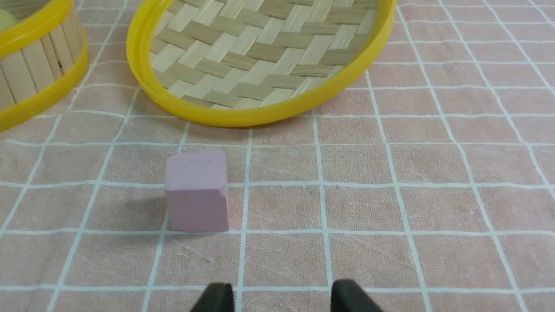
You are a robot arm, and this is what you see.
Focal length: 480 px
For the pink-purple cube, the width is 3 centimeters.
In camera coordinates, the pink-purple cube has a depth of 27 centimeters.
